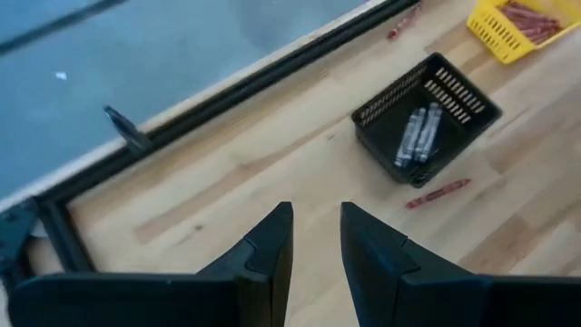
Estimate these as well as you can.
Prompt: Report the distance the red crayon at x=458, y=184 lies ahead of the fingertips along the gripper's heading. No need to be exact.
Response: 25 cm

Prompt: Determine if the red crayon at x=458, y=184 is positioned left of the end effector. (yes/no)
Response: No

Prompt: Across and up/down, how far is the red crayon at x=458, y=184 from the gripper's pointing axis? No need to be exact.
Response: 20 cm to the right, 10 cm down

